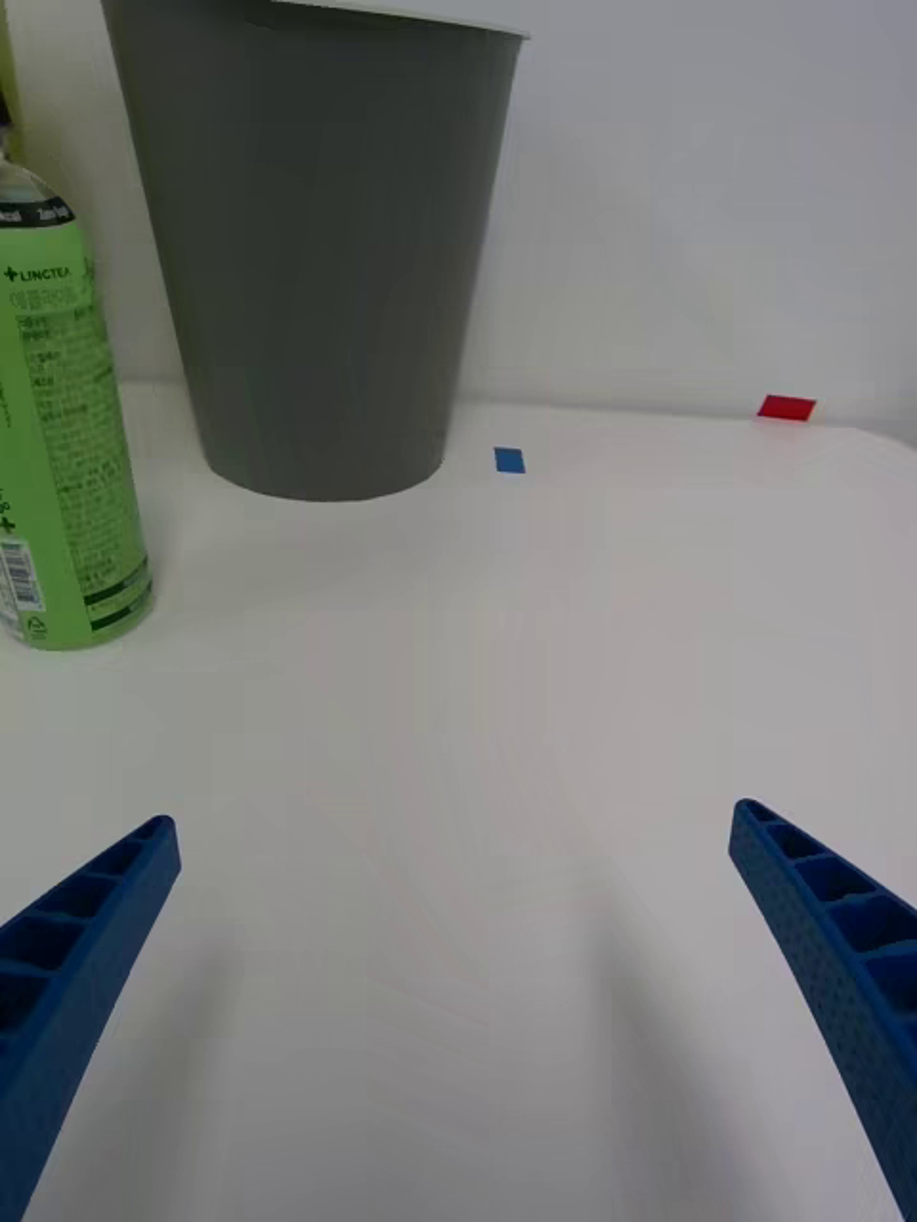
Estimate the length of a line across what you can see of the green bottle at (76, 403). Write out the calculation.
Physical size ~ 16.4 cm
Endpoints: (76, 216), (76, 648)
Size in the image = 648 - 216 = 432 px
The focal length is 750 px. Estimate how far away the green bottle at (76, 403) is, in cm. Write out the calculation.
Distance from the camera = focal length * physical size / size in the image = 750 * 16.4 / 432 = 28.5 cm
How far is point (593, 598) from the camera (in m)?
0.38
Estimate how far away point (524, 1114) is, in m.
0.19
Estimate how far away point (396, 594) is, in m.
0.37
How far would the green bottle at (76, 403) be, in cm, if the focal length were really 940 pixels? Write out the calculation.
Distance from the camera = focal length * physical size / size in the image = 940 * 16.4 / 432 = 35.7 cm
